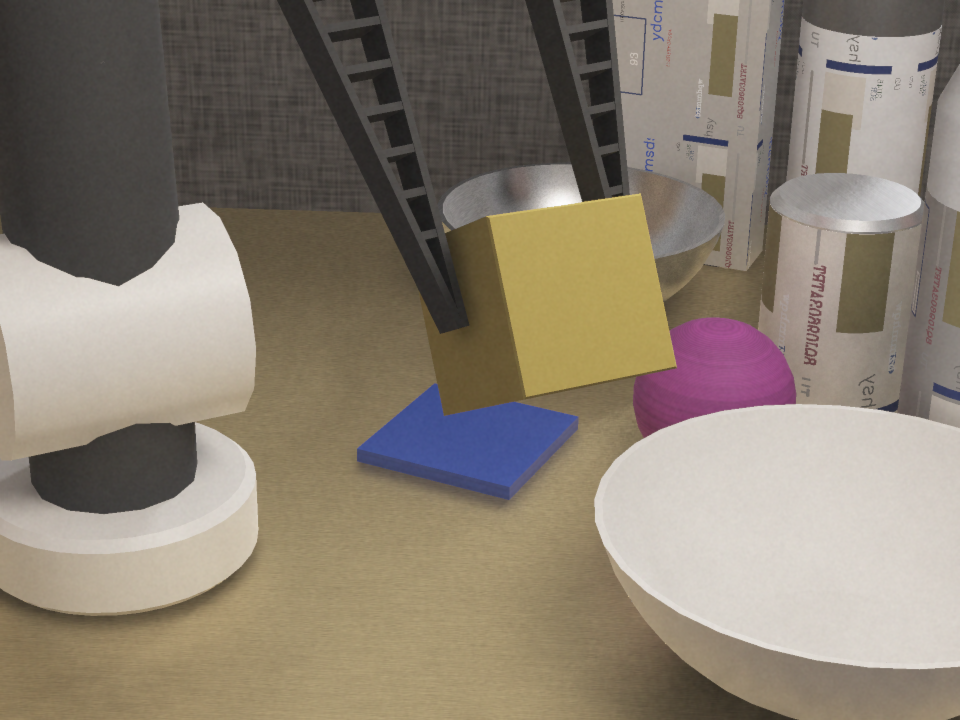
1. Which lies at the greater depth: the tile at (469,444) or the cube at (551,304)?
tile
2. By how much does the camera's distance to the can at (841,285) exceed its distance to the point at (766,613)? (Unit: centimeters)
11.3
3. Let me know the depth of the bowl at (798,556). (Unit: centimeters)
74.1
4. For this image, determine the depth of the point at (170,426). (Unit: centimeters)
71.4
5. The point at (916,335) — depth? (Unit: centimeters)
75.3
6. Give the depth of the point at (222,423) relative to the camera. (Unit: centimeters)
86.3
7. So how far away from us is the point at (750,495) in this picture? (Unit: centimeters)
74.7
